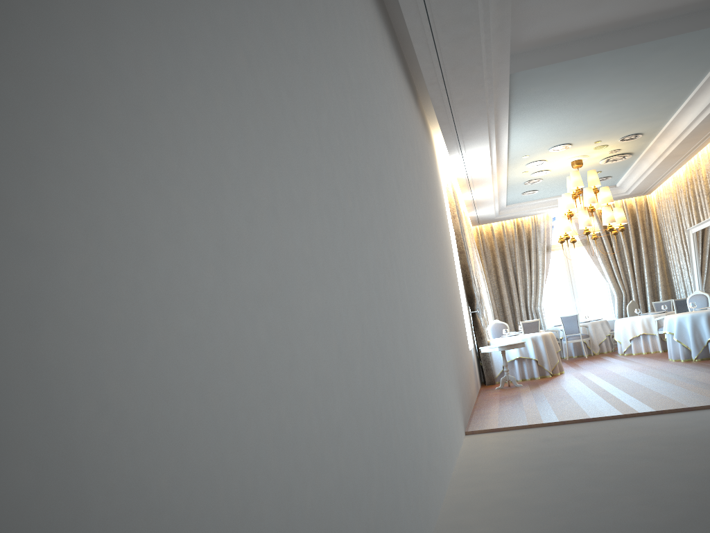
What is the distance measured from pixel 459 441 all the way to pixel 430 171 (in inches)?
152

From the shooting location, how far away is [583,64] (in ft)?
26.5

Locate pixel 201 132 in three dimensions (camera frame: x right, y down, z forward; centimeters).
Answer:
(-37, -33, 149)

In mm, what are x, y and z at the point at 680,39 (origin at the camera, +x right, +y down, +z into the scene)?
(4088, -2843, 7722)

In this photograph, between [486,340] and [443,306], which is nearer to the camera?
[443,306]

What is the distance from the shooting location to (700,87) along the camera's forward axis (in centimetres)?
948

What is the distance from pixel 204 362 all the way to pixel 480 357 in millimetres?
11176

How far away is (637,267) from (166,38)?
697 inches

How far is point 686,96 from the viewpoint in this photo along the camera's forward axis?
32.6 ft

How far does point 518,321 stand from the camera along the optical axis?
57.8ft

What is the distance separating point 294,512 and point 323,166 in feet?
4.79

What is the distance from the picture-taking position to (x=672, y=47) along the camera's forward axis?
792 centimetres

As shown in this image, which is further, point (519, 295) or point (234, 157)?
point (519, 295)

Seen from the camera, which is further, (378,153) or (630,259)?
(630,259)

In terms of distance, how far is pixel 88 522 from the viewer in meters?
0.89

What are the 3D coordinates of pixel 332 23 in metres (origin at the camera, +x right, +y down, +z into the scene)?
(-0.12, -1.33, 3.37)

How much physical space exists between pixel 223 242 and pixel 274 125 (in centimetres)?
69

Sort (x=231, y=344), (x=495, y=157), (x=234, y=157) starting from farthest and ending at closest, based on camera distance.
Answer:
1. (x=495, y=157)
2. (x=234, y=157)
3. (x=231, y=344)

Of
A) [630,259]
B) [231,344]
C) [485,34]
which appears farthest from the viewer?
[630,259]

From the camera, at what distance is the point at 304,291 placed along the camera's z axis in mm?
2071

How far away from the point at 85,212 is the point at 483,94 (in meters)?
7.50

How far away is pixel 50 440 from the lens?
0.85 meters

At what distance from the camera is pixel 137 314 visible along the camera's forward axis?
110 centimetres
